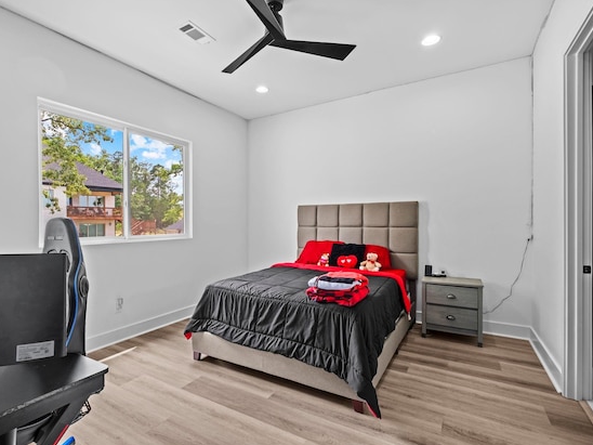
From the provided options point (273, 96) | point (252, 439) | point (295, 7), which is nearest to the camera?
point (252, 439)

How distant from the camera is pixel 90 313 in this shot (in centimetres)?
279

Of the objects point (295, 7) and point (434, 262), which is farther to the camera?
point (434, 262)

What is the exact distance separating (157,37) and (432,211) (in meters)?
3.23

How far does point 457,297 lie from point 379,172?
1.63 m

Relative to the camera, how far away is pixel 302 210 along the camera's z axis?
14.1ft

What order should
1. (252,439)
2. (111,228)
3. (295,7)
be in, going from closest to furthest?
(252,439), (295,7), (111,228)

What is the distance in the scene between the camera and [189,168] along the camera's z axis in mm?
3909

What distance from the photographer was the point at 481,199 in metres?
3.41

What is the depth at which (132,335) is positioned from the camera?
125 inches

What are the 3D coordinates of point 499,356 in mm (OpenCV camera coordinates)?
(1741, 1158, 2820)

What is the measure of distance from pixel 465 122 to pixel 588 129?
4.67 feet

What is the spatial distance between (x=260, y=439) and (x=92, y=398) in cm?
122

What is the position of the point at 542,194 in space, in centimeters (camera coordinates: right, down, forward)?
(208, -24, 279)

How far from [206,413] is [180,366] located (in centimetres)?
72

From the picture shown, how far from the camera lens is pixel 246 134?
16.1 feet

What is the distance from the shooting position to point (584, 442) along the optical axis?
1.75m

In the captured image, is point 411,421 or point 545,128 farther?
point 545,128

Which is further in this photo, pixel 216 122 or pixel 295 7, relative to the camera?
pixel 216 122

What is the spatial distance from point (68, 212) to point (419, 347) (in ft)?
11.3

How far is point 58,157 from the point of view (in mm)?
2682

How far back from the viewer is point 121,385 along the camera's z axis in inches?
88.0

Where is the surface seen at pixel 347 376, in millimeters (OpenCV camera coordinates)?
(312, 949, 1964)
